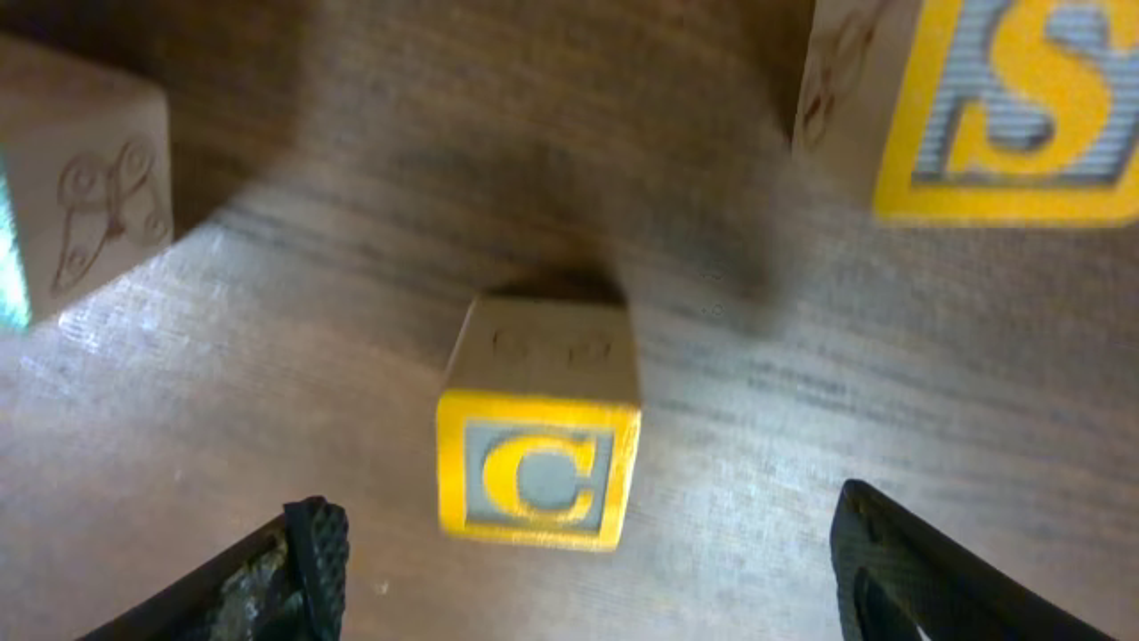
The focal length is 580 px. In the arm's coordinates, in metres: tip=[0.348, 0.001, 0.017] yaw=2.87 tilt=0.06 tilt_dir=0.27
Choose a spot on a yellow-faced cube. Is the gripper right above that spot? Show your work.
Yellow-faced cube: at (540, 403)
Going straight down, the gripper lands at: (564, 525)
Offset right in the image ≈ -0.003 m
Offset up in the image ≈ 0.026 m
Image right, in the arm's axes = (cos(yaw), sin(yaw)) = (cos(2.87), sin(2.87)) = (-0.963, 0.268)
Image up, in the arm's axes = (-sin(yaw), cos(yaw)) = (-0.268, -0.963)
Move = offset right · image right + offset up · image up = -0.003 · (-0.963, 0.268) + 0.026 · (-0.268, -0.963) = (-0.004, -0.026) m
Goal = tip + move = (0.348, 0.001) + (-0.004, -0.026) = (0.344, -0.025) m
Distance to move = √((-0.004)² + (-0.026)²) = 0.026 m
Lined up (within 0.02 m)? 0.026 ≥ 0.02, so no
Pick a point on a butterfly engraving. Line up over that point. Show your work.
Butterfly engraving: at (109, 189)
Going straight down, the gripper lands at: (564, 525)
Offset right in the image ≈ -0.068 m
Offset up in the image ≈ 0.051 m
Image right, in the arm's axes = (cos(yaw), sin(yaw)) = (cos(2.87), sin(2.87)) = (-0.963, 0.268)
Image up, in the arm's axes = (-sin(yaw), cos(yaw)) = (-0.268, -0.963)
Move = offset right · image right + offset up · image up = -0.068 · (-0.963, 0.268) + 0.051 · (-0.268, -0.963) = (0.052, -0.067) m
Goal = tip + move = (0.348, 0.001) + (0.052, -0.067) = (0.400, -0.066) m
Distance to move = √(0.052² + (-0.067)²) = 0.085 m
Lined up to begin with (within 0.02 m)? 0.085 ≥ 0.02, so no
